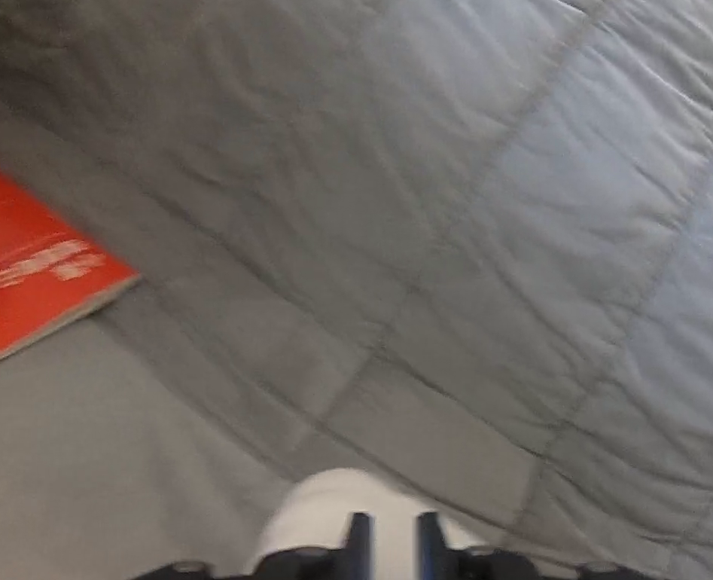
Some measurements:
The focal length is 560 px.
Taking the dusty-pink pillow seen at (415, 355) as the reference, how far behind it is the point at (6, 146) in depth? I can't spot any dusty-pink pillow.
How far is it from the point at (586, 355) over to the point at (149, 507)? ~27.7 centimetres
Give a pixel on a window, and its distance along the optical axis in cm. This photo doesn't show any window.
Please tell me whether the point at (74, 319) or the point at (281, 332) is farther from the camera. the point at (281, 332)
